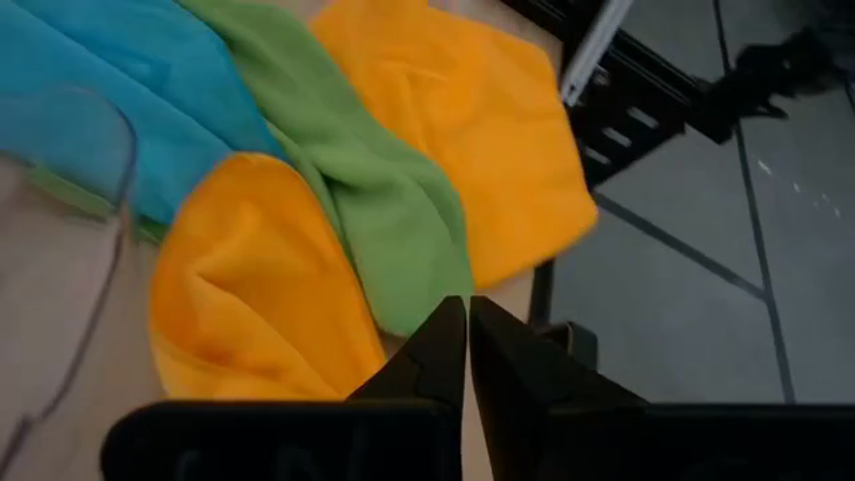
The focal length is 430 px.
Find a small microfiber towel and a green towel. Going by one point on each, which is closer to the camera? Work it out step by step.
Small microfiber towel: at (262, 325), depth ≈ 23.5 cm
Green towel: at (384, 191), depth ≈ 27.3 cm
Comparison: 23.5 < 27.3
Closer to the camera: small microfiber towel
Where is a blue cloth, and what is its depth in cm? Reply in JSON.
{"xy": [128, 48], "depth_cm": 24.3}
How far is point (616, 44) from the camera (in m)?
0.55
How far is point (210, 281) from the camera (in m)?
0.23
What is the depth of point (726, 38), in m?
2.82
